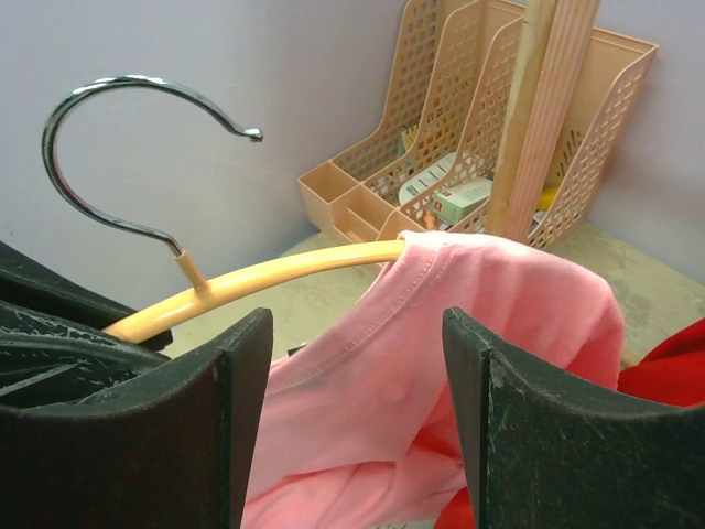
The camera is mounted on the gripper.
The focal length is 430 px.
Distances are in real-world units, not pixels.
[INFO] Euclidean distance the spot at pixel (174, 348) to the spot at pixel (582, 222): 65.0 cm
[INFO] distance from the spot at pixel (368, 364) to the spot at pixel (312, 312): 43.8 cm
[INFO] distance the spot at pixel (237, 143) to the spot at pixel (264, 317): 50.7 cm
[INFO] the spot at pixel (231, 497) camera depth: 10.2 cm
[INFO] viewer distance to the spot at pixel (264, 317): 13.6 cm
